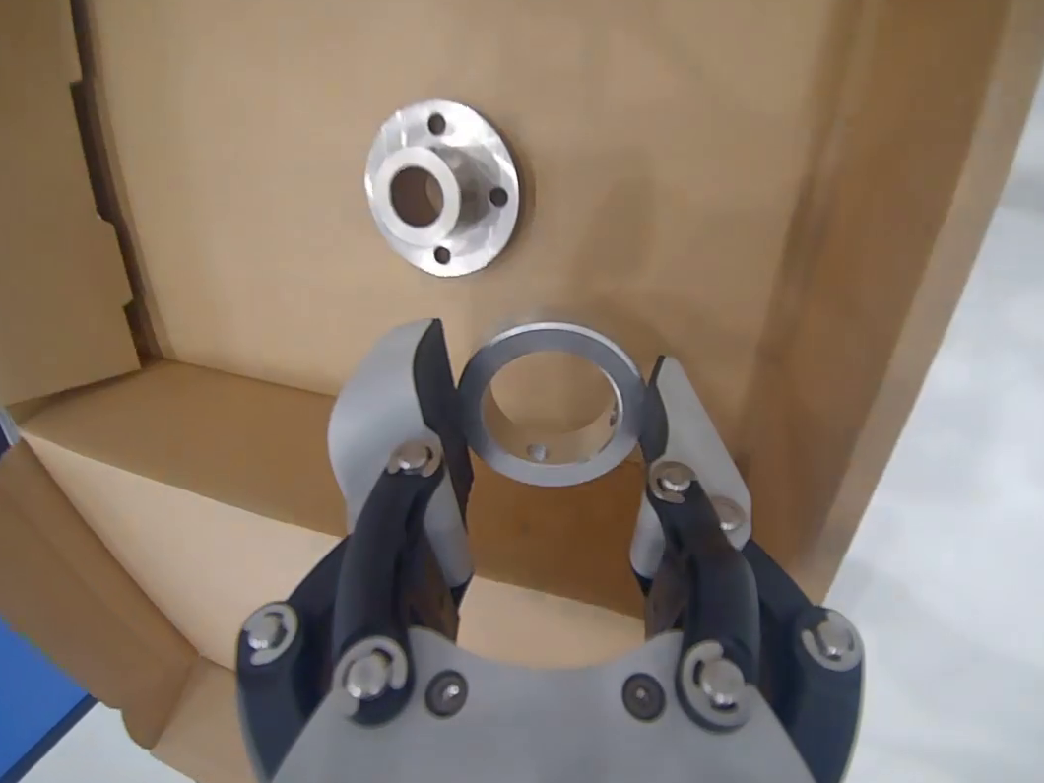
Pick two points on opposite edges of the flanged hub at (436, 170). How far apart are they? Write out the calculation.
Actual size ≈ 5.7 cm
Opposite edges: (412, 105), (474, 272)
Size in pixels = √((474 − 412)² + (272 − 105)²) = 178 px
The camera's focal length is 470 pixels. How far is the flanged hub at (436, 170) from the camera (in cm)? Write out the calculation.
Distance from the camera = focal length × actual size / size in pixels = 470 × 5.7 / 178 = 15.1 cm
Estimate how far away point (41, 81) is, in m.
0.18
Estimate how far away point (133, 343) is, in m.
0.23
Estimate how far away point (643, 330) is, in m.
0.17
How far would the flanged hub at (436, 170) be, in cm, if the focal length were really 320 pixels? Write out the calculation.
Distance from the camera = focal length × actual size / size in pixels = 320 × 5.7 / 178 = 10.2 cm
